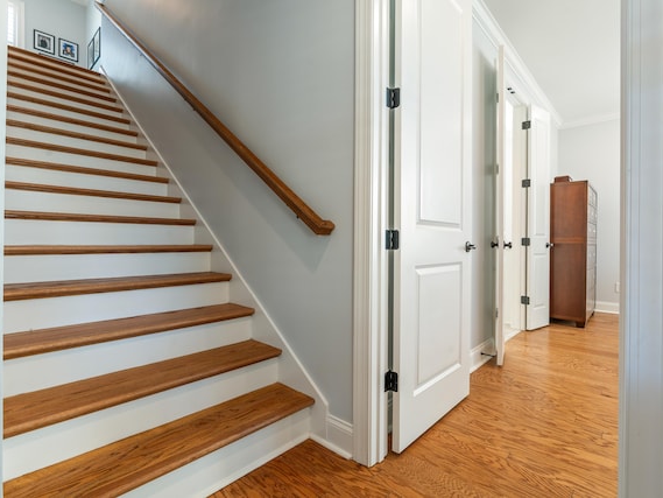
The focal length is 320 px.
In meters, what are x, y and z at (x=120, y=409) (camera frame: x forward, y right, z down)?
(1.16, -0.74, 0.56)

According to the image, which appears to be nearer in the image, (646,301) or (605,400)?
(646,301)

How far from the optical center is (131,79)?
328cm

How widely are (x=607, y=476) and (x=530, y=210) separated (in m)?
2.49

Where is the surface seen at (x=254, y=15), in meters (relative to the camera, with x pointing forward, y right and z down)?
(1.79, -0.42, -1.28)

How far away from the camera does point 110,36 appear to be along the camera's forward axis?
388 centimetres

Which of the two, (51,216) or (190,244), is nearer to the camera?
(51,216)

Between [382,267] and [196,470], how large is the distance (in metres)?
0.97

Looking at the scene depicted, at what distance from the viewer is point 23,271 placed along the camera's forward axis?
1495 millimetres

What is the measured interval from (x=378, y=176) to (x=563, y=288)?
10.8 feet

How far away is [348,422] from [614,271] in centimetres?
457

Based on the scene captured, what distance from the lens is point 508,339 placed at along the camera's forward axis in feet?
9.62

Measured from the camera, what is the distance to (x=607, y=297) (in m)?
4.13

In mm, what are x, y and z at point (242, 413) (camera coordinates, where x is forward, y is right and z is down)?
(1336, -360, 672)

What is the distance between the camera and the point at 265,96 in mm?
1735

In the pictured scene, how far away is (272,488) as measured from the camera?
3.79 ft

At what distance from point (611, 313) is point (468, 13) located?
13.6 feet

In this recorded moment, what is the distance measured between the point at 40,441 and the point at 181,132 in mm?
2110

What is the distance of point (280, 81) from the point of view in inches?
64.6

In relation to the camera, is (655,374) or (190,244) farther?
(190,244)

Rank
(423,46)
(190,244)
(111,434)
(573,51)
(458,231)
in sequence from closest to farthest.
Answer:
(111,434)
(423,46)
(458,231)
(190,244)
(573,51)

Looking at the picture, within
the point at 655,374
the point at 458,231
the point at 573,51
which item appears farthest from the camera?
the point at 573,51

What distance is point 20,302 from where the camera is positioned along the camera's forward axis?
129 cm
